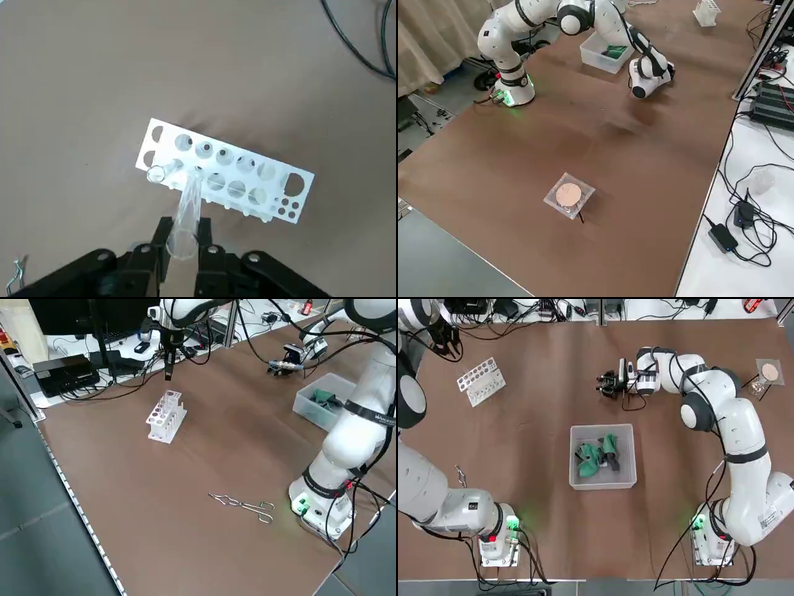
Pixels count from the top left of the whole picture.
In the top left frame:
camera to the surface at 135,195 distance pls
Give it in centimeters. roughly 41.8 cm
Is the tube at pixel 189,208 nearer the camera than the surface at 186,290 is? yes
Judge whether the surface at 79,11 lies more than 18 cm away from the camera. yes
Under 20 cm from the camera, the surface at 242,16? no
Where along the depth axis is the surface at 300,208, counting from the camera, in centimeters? roughly 30.3 cm
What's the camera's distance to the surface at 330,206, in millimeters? roughly 397 mm
